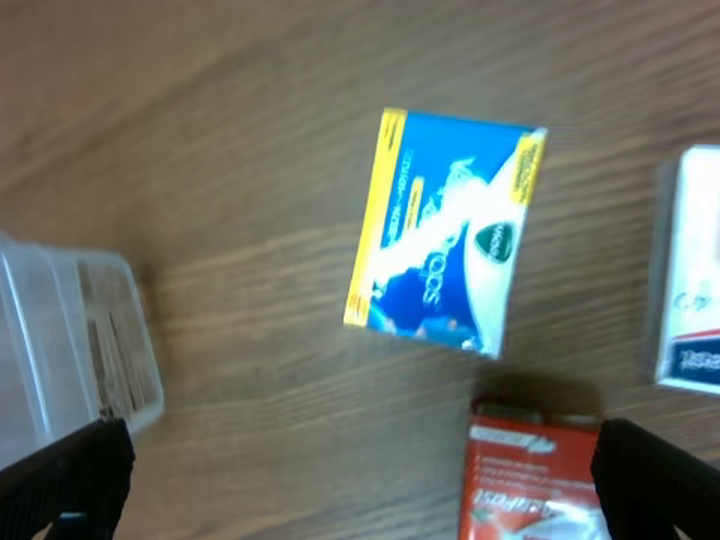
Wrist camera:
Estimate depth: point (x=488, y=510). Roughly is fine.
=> 0.24 m
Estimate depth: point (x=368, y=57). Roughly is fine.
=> 0.28 m
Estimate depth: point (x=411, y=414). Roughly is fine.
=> 0.28 m
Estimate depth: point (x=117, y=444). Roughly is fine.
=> 0.09 m
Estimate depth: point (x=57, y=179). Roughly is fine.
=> 0.33 m
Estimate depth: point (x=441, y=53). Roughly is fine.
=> 0.27 m
